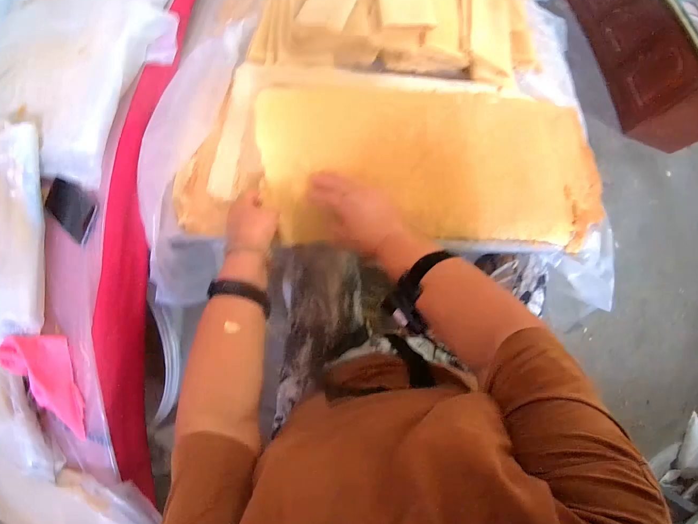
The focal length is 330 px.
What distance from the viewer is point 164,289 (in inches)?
17.88

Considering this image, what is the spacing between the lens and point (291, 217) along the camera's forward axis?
51.0cm

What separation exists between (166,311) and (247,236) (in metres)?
0.374

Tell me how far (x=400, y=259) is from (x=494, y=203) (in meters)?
0.205

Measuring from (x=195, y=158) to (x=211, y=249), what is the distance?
0.552 feet

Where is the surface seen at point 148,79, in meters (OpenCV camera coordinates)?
(-0.358, -0.329, 0.439)

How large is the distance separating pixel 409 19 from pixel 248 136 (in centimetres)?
35.9

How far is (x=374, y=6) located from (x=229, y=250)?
49.9 centimetres

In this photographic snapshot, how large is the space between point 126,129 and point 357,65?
0.431m

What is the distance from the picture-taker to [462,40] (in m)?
0.470

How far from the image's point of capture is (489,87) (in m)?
0.531

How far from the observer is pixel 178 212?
1.686 feet

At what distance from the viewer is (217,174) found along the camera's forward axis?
50.9 centimetres

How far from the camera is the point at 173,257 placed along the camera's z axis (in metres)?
0.490

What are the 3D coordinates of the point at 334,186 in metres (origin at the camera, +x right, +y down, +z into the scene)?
(-0.020, -0.109, 0.461)

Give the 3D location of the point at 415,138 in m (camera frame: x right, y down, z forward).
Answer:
(0.114, -0.205, 0.513)

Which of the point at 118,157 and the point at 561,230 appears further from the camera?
the point at 561,230

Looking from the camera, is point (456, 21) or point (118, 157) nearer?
point (118, 157)

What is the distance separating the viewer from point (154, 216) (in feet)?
1.288

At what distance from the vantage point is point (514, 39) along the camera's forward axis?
529mm
